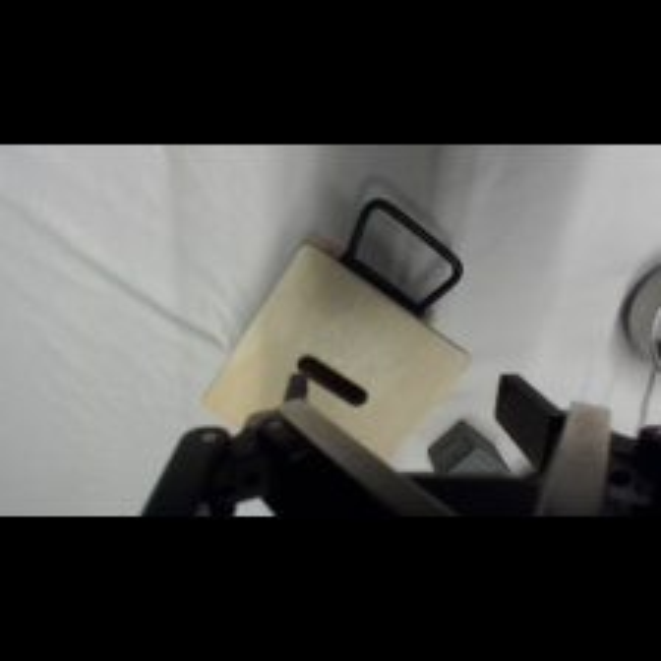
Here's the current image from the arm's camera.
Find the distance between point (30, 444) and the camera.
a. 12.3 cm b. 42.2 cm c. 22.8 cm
b. 42.2 cm
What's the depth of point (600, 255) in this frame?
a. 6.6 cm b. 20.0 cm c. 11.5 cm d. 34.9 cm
d. 34.9 cm
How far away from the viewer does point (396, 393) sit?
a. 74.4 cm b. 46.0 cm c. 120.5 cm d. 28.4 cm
d. 28.4 cm
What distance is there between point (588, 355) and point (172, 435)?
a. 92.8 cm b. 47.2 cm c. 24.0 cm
b. 47.2 cm
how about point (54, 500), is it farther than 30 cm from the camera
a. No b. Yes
b. Yes
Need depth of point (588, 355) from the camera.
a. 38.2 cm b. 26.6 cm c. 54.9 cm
a. 38.2 cm
